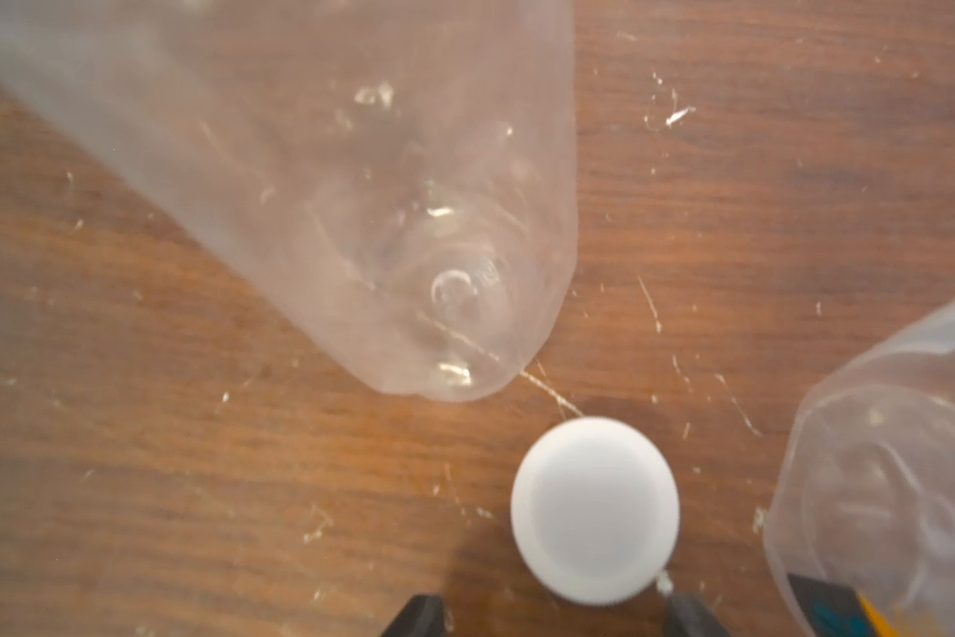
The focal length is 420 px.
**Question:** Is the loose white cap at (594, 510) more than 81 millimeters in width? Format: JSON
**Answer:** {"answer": false}

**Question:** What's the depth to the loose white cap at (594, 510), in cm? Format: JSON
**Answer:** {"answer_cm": 10.4}

